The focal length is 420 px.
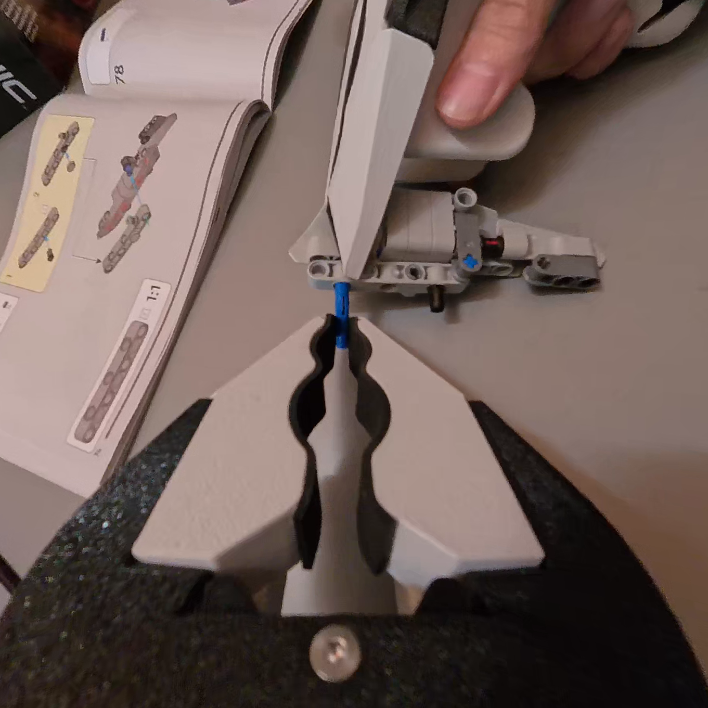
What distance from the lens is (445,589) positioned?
0.195 feet

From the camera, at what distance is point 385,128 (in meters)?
0.12

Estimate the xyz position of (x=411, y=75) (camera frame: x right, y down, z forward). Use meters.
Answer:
(0.015, -0.073, 0.113)

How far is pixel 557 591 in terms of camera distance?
2.37 inches

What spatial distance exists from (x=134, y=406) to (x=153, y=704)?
0.15 m

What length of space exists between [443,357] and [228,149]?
13.4cm

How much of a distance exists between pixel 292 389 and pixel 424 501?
41 mm

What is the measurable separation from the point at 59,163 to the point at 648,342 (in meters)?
0.28

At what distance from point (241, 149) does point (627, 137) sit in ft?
0.52

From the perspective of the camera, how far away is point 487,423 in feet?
0.30

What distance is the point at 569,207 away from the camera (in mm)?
160

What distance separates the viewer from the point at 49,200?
218mm

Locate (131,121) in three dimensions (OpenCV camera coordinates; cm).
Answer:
(-11.1, -11.5, 20.8)

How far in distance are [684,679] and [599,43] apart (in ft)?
0.60

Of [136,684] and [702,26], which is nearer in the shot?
[136,684]

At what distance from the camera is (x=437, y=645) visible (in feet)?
0.16

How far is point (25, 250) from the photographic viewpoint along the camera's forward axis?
0.22 meters

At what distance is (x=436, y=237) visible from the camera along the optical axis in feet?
0.46

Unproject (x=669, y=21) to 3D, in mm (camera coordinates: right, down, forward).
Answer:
(111, -117, 155)
